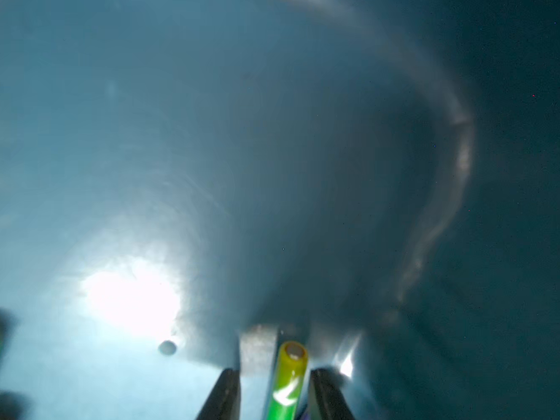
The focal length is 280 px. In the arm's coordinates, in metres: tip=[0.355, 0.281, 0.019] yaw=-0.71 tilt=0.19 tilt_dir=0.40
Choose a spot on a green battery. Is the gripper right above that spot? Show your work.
Green battery: at (283, 403)
Going straight down, the gripper lands at: (267, 377)
Gap right in the picture: about 0.005 m
Gap up in the picture: about -0.007 m
Picture right, in the arm's axes = (cos(yaw), sin(yaw)) = (cos(-0.71), sin(-0.71)) = (0.758, -0.652)
Picture up, in the arm's axes = (-sin(yaw), cos(yaw)) = (0.652, 0.758)
Move = gap right * picture right + gap up * picture up = 0.005 * (0.758, -0.652) + (-0.007) * (0.652, 0.758) = (-0.001, -0.009) m
Target = tip + move = (0.355, 0.281) + (-0.001, -0.009) = (0.354, 0.272) m
Length of the move = sqrt((-0.001)^2 + (-0.009)^2) = 0.009 m
Lined up (within 0.02 m)? 0.009 < 0.02, so yes
